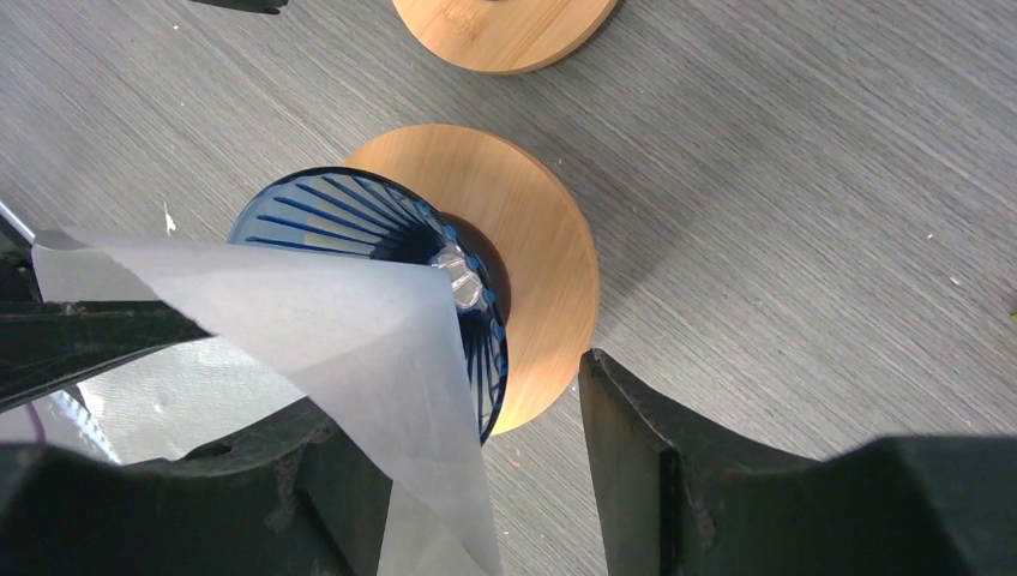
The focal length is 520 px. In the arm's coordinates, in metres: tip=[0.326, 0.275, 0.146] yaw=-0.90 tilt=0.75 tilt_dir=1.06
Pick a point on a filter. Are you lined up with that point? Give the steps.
Filter: at (349, 337)
Where the gripper would land if lowered straight down: (491, 357)
Error right in the picture ≈ -0.008 m
Error up in the picture ≈ 0.019 m
Picture right, in the arm's axes = (cos(yaw), sin(yaw)) = (cos(-0.90), sin(-0.90)) = (0.622, -0.783)
Picture up, in the arm's axes = (-sin(yaw), cos(yaw)) = (0.783, 0.622)
Move = error right × picture right + error up × picture up = -0.008 × (0.622, -0.783) + 0.019 × (0.783, 0.622) = (0.010, 0.018) m
New position = tip + move = (0.326, 0.275) + (0.010, 0.018) = (0.336, 0.293) m
Distance to move = √(0.010² + 0.018²) = 0.021 m
Lined up (within 0.02 m)? 0.021 ≥ 0.02, so no
